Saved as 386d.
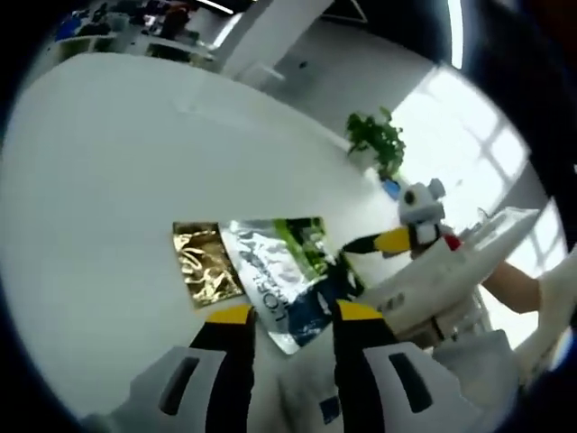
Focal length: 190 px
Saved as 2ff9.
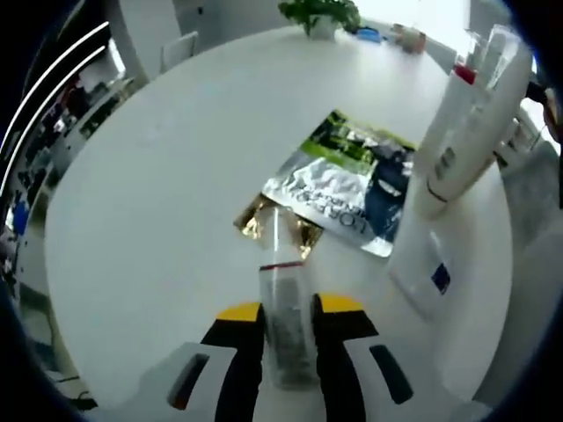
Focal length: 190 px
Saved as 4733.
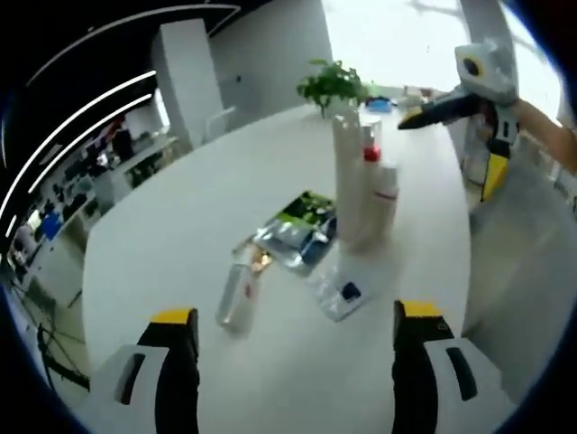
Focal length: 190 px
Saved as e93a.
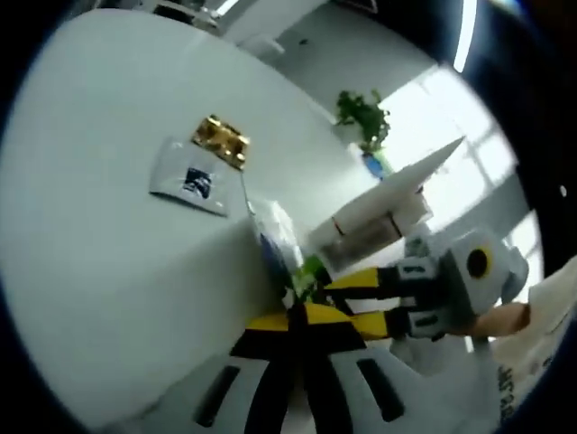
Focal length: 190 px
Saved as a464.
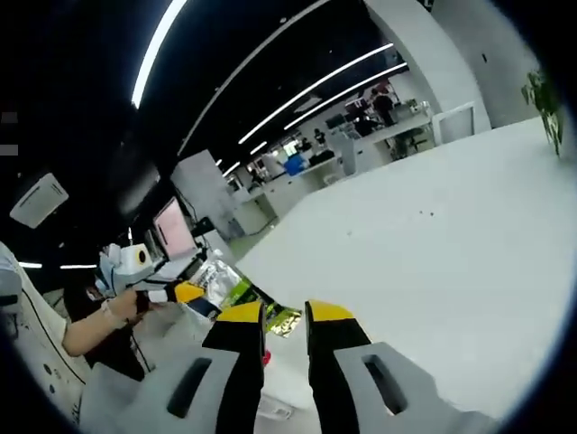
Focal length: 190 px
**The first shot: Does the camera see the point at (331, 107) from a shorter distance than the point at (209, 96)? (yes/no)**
no

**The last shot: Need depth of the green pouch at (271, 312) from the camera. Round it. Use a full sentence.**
Along the camera's viewing axis, the green pouch at (271, 312) is 29cm out.

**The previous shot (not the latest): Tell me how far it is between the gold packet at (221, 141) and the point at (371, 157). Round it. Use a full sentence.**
Going straight from the gold packet at (221, 141) to the point at (371, 157) covers 121cm.

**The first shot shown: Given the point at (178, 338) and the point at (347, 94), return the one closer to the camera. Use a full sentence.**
Between the point at (178, 338) and the point at (347, 94), the lens is nearest to the point at (178, 338).

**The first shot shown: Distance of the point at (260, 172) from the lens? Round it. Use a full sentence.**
The point at (260, 172) lies at roughly 26cm from the camera.

